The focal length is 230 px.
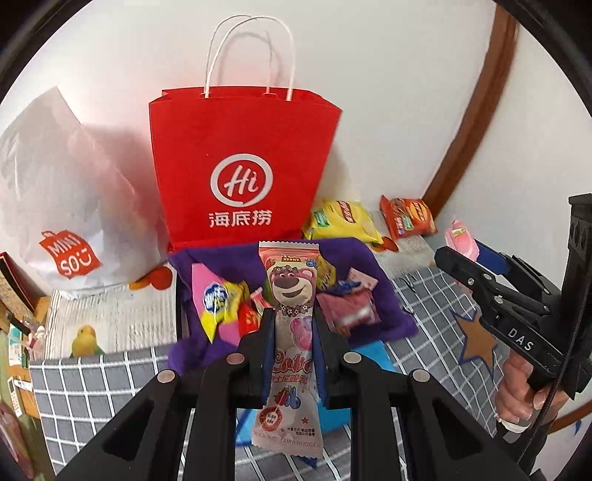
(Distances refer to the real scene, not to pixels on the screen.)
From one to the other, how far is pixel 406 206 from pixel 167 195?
0.555 meters

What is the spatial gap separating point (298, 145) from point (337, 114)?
6.5 cm

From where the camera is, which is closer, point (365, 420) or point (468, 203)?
point (365, 420)

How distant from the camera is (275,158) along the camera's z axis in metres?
0.271

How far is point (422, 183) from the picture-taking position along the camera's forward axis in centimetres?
56.6

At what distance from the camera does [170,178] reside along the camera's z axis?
0.800ft

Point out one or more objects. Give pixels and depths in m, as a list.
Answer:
- bear-printed candy pack (292, 296): 0.116 m

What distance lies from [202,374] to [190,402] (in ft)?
0.040

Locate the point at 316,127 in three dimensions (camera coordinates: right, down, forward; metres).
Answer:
(0.031, -0.160, 0.246)

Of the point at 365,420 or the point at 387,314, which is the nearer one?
the point at 365,420

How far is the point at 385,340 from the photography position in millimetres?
299

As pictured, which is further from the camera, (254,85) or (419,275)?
(419,275)

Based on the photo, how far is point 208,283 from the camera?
0.882ft

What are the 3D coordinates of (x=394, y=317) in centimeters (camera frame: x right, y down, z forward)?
(16.3, 9.5, 32.7)

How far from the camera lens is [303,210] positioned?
1.165 ft

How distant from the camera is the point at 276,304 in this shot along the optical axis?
0.115 metres

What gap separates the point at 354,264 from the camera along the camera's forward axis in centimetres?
41.2

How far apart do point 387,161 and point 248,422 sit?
0.568 m
